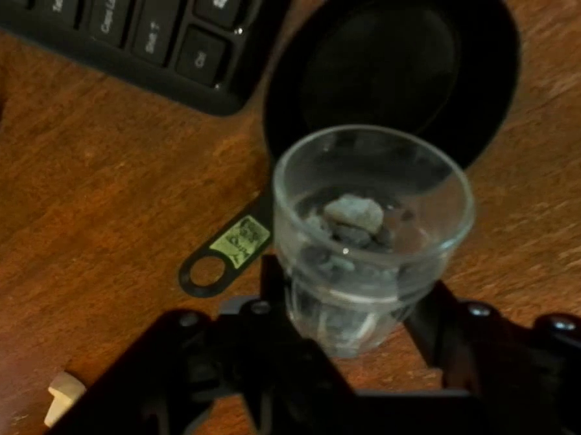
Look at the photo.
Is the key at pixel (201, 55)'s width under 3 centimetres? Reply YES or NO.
YES
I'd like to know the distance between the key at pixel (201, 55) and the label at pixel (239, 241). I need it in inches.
roughly 3.1 inches
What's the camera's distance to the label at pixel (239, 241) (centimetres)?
roughly 21.1 centimetres
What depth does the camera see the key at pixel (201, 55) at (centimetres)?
roughly 19.2 centimetres
